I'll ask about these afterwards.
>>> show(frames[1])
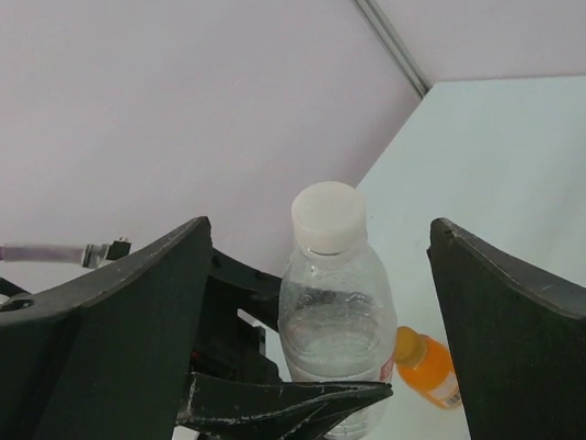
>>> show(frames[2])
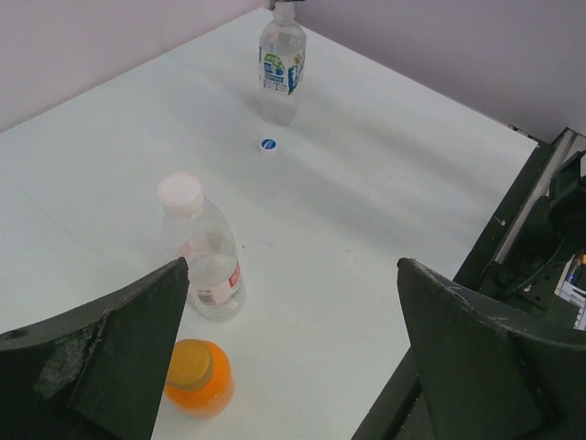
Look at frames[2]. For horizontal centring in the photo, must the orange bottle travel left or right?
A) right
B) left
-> A
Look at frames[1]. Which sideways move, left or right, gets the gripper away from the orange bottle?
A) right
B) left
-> B
